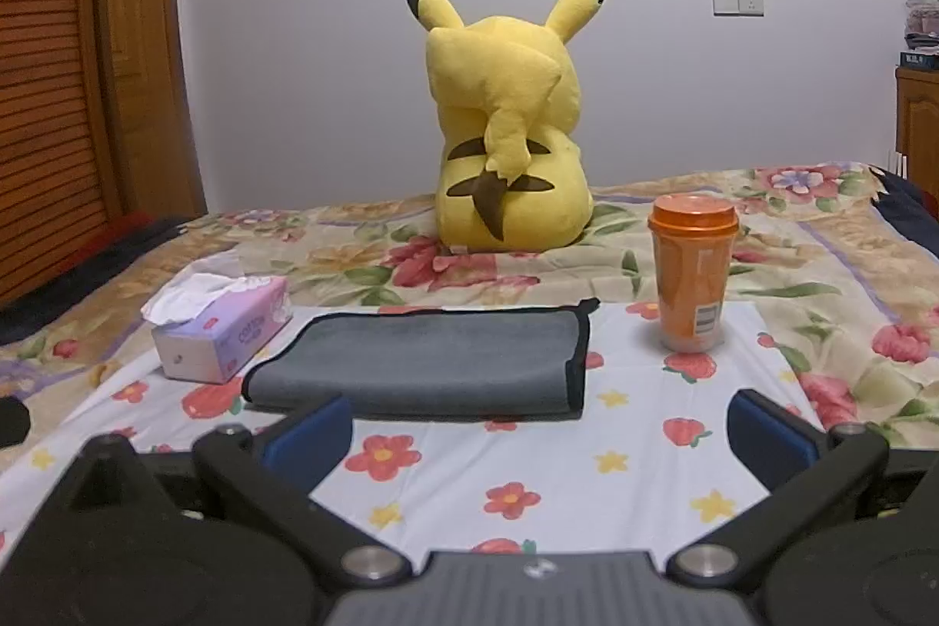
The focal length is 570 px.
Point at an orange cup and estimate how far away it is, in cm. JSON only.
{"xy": [691, 227], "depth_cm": 46.6}
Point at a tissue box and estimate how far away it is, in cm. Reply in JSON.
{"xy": [208, 348], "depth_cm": 47.6}
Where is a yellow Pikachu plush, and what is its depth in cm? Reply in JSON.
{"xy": [503, 84], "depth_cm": 74.4}
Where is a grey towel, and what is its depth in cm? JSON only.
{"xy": [426, 362], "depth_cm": 49.4}
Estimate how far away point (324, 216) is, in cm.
109.2
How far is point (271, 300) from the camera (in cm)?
57.9
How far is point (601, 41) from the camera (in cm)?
168.0
